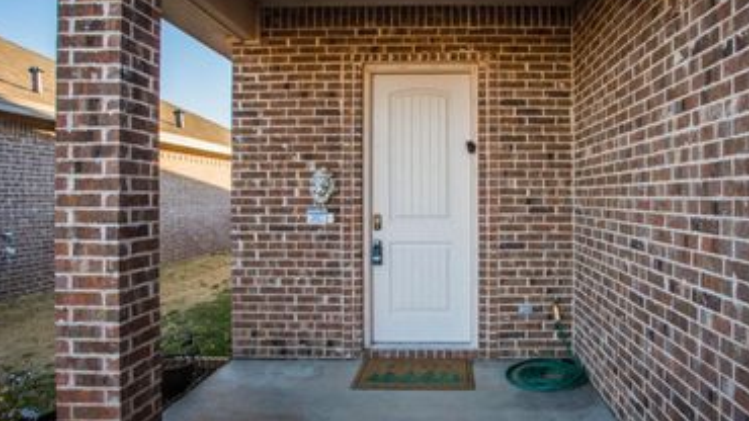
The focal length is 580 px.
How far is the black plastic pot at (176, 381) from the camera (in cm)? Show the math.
Opposite edges: (172, 356), (172, 399)
Real span ≈ 28.8 cm
Span in pixels = 399 − 356 = 43 px
Distance from the camera = focal length × real span ÷ span in pixels = 580 × 28.8 ÷ 43 = 388.5 cm
